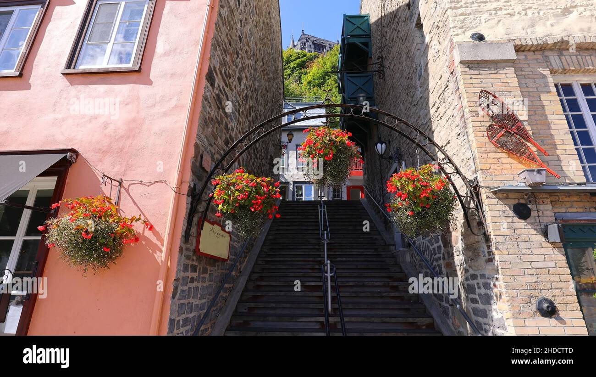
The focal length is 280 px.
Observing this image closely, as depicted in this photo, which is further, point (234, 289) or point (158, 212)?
point (234, 289)

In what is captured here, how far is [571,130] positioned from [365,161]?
27.5 ft

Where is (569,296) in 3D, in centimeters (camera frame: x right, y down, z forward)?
(309, 123, 315)

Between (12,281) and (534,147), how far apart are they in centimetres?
690

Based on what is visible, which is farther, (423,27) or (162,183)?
(423,27)

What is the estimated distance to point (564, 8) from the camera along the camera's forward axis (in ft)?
14.0

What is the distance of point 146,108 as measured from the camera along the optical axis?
3.91 m

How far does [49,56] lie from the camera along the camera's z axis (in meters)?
4.26

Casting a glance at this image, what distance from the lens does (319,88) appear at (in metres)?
28.7

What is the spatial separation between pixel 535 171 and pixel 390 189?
1660 millimetres

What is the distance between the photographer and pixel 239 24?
596cm

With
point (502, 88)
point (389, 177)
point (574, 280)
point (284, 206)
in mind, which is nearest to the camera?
point (574, 280)

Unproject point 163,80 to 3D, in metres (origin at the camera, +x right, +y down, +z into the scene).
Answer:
(-1.96, -1.58, 4.03)

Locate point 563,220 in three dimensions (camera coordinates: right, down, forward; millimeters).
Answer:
(3277, 396, 3408)

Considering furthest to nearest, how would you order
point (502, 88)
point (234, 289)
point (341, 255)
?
point (341, 255)
point (234, 289)
point (502, 88)

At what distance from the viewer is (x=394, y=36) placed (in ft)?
24.6

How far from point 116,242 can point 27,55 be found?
3628 millimetres

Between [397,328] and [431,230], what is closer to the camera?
[431,230]

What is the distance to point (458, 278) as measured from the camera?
164 inches

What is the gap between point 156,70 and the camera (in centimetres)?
409

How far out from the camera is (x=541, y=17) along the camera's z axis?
4.26m

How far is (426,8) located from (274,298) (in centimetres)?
622

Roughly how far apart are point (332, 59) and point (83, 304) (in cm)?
3497
